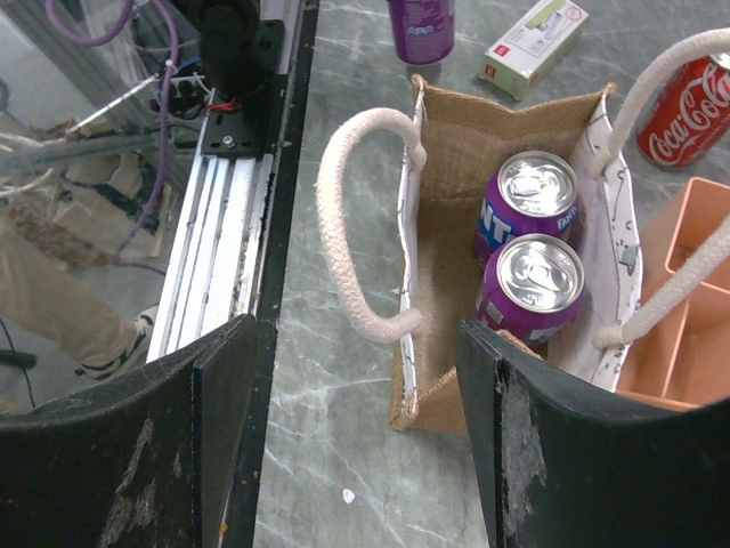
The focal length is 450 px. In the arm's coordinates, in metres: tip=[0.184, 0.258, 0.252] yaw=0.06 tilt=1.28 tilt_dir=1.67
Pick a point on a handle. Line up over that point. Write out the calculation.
Handle: at (381, 330)
Spot straight below the gripper: (398, 403)
Offset right in the image ≈ 0.002 m
Offset up in the image ≈ 0.008 m
Image right, in the arm's axes = (cos(yaw), sin(yaw)) = (cos(0.06), sin(0.06)) = (0.998, 0.060)
Image up, in the arm's axes = (-sin(yaw), cos(yaw)) = (-0.060, 0.998)
Move = offset right · image right + offset up · image up = 0.002 · (0.998, 0.060) + 0.008 · (-0.060, 0.998) = (0.002, 0.008) m
New position = tip + move = (0.184, 0.258) + (0.002, 0.008) = (0.186, 0.266) m
Length of the move = √(0.002² + 0.008²) = 0.008 m
Lined up before moving (within 0.02 m)? 0.008 < 0.02, so yes
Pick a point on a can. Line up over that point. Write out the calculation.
Can: at (530, 296)
Spot straight below the gripper: (398, 403)
Offset right in the image ≈ 0.088 m
Offset up in the image ≈ 0.052 m
Image right, in the arm's axes = (cos(yaw), sin(yaw)) = (cos(0.06), sin(0.06)) = (0.998, 0.060)
Image up, in the arm's axes = (-sin(yaw), cos(yaw)) = (-0.060, 0.998)
Move = offset right · image right + offset up · image up = 0.088 · (0.998, 0.060) + 0.052 · (-0.060, 0.998) = (0.085, 0.057) m
New position = tip + move = (0.184, 0.258) + (0.085, 0.057) = (0.269, 0.315) m
Length of the move = √(0.085² + 0.057²) = 0.102 m
Lined up before moving (within 0.02 m)? 0.102 ≥ 0.02, so no
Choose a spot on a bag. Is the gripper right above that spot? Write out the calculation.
Bag: at (468, 134)
Spot straight below the gripper: (398, 403)
Offset right in the image ≈ 0.057 m
Offset up in the image ≈ 0.172 m
Image right, in the arm's axes = (cos(yaw), sin(yaw)) = (cos(0.06), sin(0.06)) = (0.998, 0.060)
Image up, in the arm's axes = (-sin(yaw), cos(yaw)) = (-0.060, 0.998)
Move = offset right · image right + offset up · image up = 0.057 · (0.998, 0.060) + 0.172 · (-0.060, 0.998) = (0.047, 0.175) m
New position = tip + move = (0.184, 0.258) + (0.047, 0.175) = (0.231, 0.433) m
Length of the move = √(0.047² + 0.175²) = 0.181 m
Lined up (within 0.02 m)? 0.181 ≥ 0.02, so no
